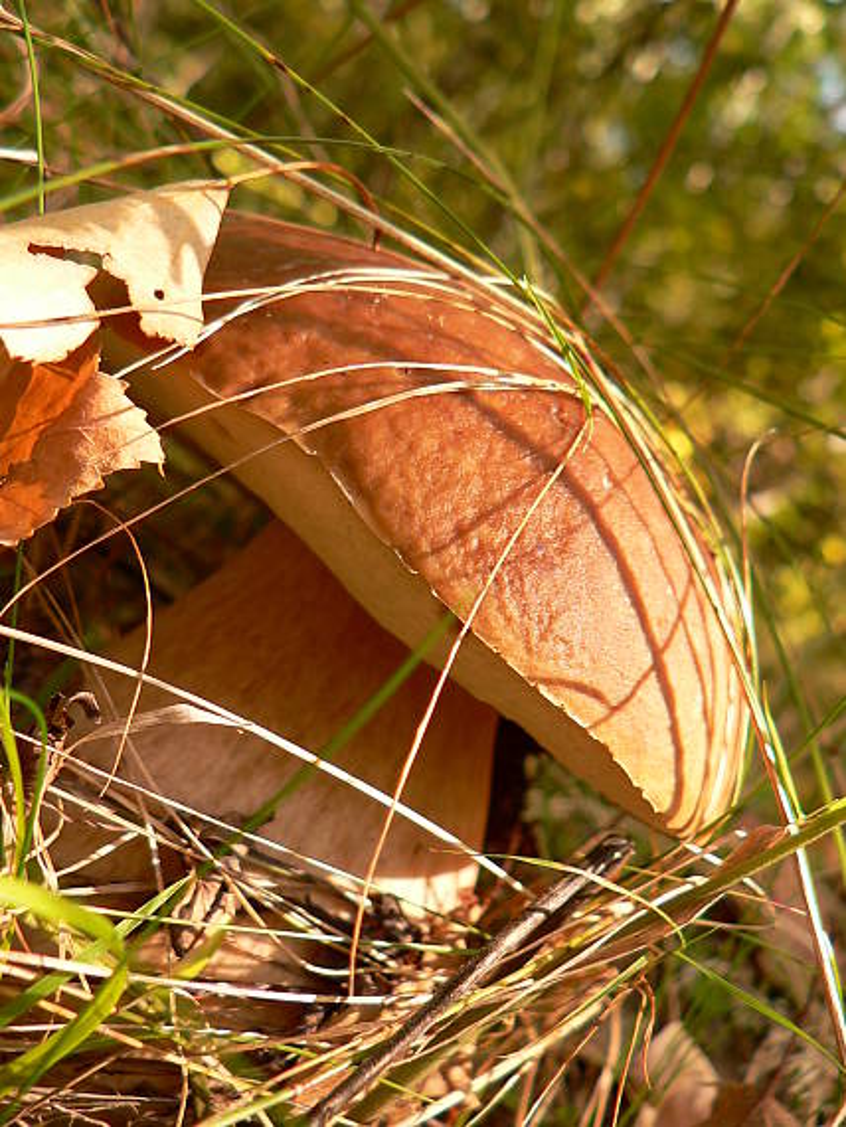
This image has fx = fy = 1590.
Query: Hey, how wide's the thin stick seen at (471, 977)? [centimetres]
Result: 0.4 cm
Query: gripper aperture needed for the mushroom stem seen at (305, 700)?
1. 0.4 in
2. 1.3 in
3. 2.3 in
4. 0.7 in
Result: 3.
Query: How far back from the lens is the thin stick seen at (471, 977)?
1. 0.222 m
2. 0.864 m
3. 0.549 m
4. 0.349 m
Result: 1.
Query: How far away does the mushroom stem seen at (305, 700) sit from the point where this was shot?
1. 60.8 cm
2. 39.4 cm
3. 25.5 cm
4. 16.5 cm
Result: 3.
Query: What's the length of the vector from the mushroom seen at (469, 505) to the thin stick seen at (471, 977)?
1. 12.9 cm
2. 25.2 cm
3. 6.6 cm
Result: 3.
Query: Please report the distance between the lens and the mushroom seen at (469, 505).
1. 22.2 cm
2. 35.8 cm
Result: 1.
